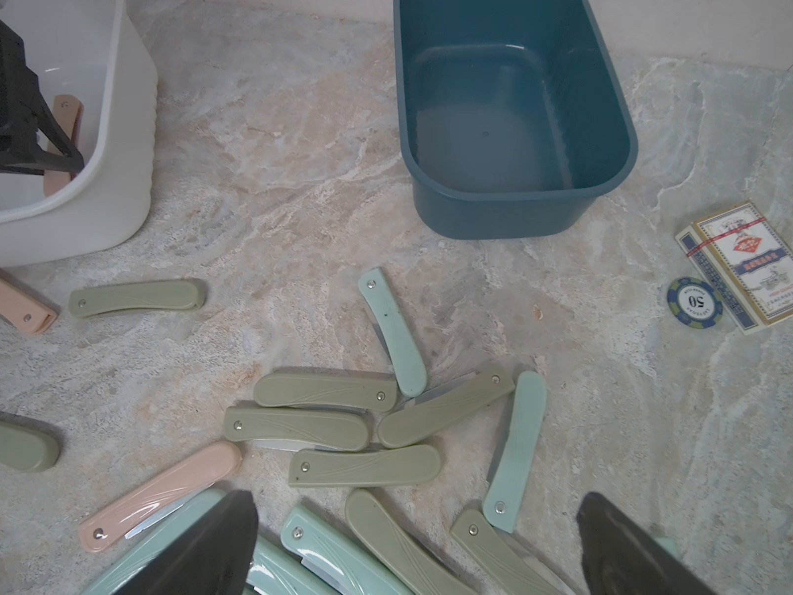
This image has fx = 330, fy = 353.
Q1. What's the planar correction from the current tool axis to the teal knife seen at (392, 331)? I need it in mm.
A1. 18mm left / 38mm down

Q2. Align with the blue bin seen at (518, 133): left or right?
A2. right

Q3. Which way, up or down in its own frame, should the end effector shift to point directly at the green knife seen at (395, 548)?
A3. down

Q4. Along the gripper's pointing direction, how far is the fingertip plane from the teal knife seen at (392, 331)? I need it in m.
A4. 0.159m

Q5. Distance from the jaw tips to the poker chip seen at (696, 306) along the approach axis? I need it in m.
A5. 0.175m

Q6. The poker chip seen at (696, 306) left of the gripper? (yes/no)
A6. no

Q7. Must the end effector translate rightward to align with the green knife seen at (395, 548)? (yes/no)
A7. no

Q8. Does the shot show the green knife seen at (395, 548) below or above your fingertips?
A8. below

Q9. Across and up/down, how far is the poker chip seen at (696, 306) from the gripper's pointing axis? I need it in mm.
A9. 220mm right / 24mm down

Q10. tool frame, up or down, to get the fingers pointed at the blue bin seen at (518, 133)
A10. up

